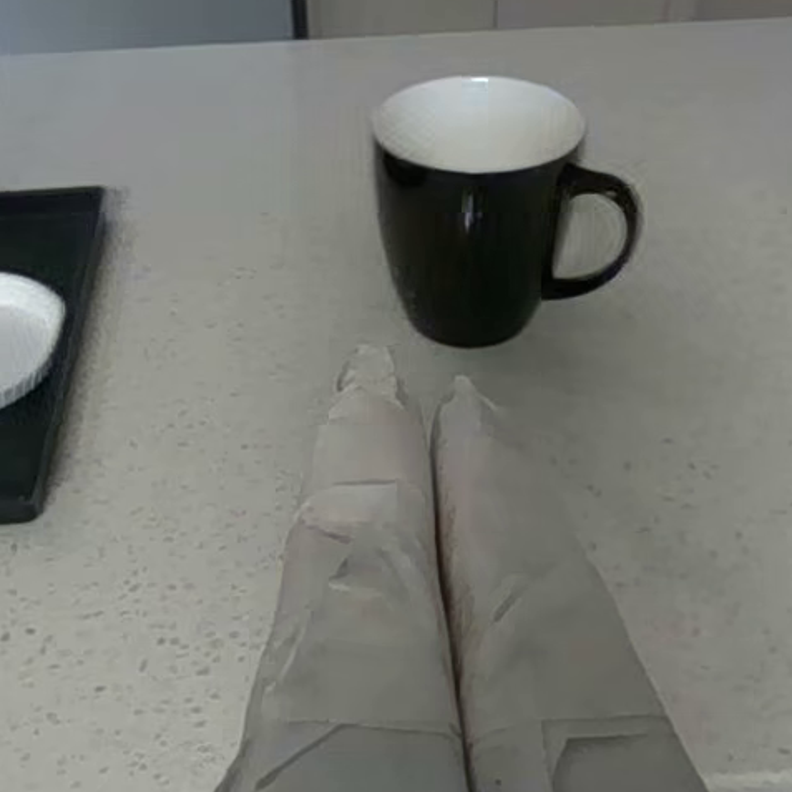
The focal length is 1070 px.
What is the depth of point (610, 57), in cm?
69.6
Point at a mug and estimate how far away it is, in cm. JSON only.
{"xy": [465, 261], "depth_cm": 44.8}
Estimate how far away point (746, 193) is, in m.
0.565
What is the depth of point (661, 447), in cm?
42.7
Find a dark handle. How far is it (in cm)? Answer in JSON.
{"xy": [575, 186], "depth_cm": 44.2}
